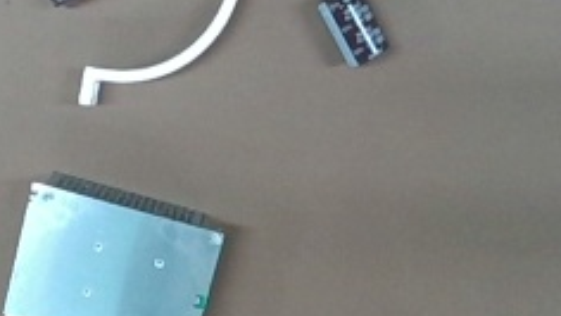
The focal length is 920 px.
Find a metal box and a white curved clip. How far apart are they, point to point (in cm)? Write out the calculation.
Metal box: pixel (115, 267), depth ≈ 61.2 cm
White curved clip: pixel (93, 77), depth ≈ 60.4 cm
Gap in the image plane ≈ 12.6 cm
Depth gap = 61.2 - 60.4 = 0.8 cm
Distance = √(gap in the image plane² + depth gap²) = √(12.6² + 0.8²) = 12.6 cm
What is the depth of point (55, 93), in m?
0.632
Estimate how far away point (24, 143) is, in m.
0.639
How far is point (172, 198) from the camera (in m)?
0.639
